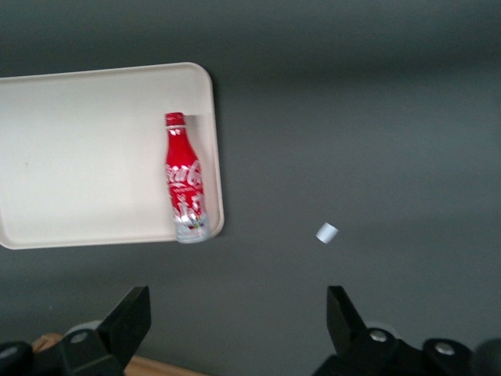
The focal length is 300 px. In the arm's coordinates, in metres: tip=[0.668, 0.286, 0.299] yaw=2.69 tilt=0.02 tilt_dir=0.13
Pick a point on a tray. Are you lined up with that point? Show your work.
Tray: pixel (79, 157)
Spot straight below the gripper: (252, 193)
Gap right in the image: about -0.270 m
Gap up in the image: about 0.065 m
Image right, in the arm's axes = (cos(yaw), sin(yaw)) = (cos(2.69), sin(2.69)) = (-0.900, 0.436)
Image up, in the arm's axes = (-sin(yaw), cos(yaw)) = (-0.436, -0.900)
Move = gap right * image right + gap up * image up = -0.270 * (-0.900, 0.436) + 0.065 * (-0.436, -0.900) = (0.215, -0.176) m
Goal = tip + move = (0.668, 0.286) + (0.215, -0.176) = (0.883, 0.110) m
Length of the move = sqrt(0.215^2 + (-0.176)^2) = 0.278 m
Lined up (within 0.02 m)? 0.278 >= 0.02, so no
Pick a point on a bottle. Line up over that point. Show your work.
Bottle: pixel (185, 180)
Spot straight below the gripper: (252, 193)
Gap right in the image: about -0.094 m
Gap up in the image: about 0.028 m
Image right, in the arm's axes = (cos(yaw), sin(yaw)) = (cos(2.69), sin(2.69)) = (-0.900, 0.436)
Image up, in the arm's axes = (-sin(yaw), cos(yaw)) = (-0.436, -0.900)
Move = gap right * image right + gap up * image up = -0.094 * (-0.900, 0.436) + 0.028 * (-0.436, -0.900) = (0.072, -0.066) m
Goal = tip + move = (0.668, 0.286) + (0.072, -0.066) = (0.740, 0.220) m
Length of the move = sqrt(0.072^2 + (-0.066)^2) = 0.098 m
Lined up already (within 0.02 m)? 0.098 >= 0.02, so no
